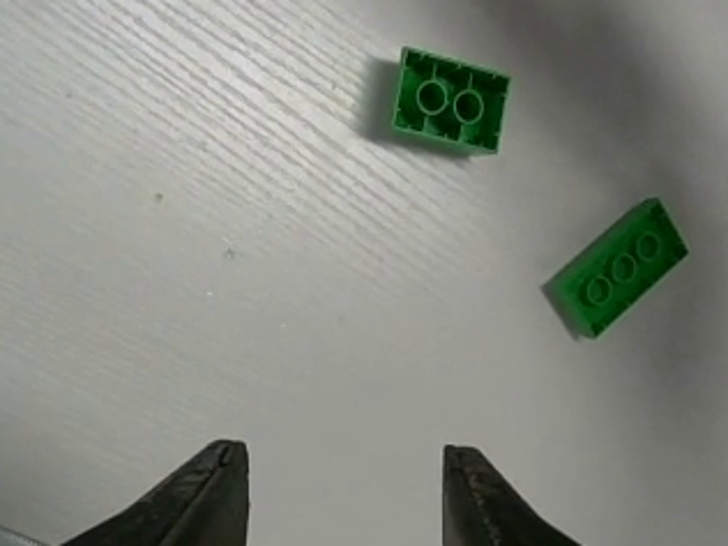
Prompt: Need depth of the spot at pixel <445, 224> from the camera.
(a) 56.6 centimetres
(b) 39.0 centimetres
Response: (b)

Prompt: I'd like the distance from the camera to the spot at pixel <360, 70>.
(a) 17.6 centimetres
(b) 37.2 centimetres
Response: (b)

Prompt: Which is nearer in depth, the spot at pixel <650, 480> or the spot at pixel <5, 418>?
(a) the spot at pixel <650, 480>
(b) the spot at pixel <5, 418>
Response: (b)

Prompt: Work out how far the spot at pixel <360, 70> is from the spot at pixel <5, 418>.
(a) 7.8 centimetres
(b) 19.2 centimetres
(c) 5.0 centimetres
(d) 12.2 centimetres
Response: (b)

Prompt: In this picture, how far from the camera is the spot at pixel <646, 355>?
(a) 43.1 centimetres
(b) 23.2 centimetres
Response: (a)

Prompt: Looking at this photo, what's the depth of the spot at pixel <473, 213>?
(a) 64.6 centimetres
(b) 39.4 centimetres
(c) 24.0 centimetres
(d) 105.9 centimetres
Response: (b)

Prompt: Guess how far the spot at pixel <342, 353> is from the lens.
(a) 37.8 centimetres
(b) 24.2 centimetres
Response: (a)

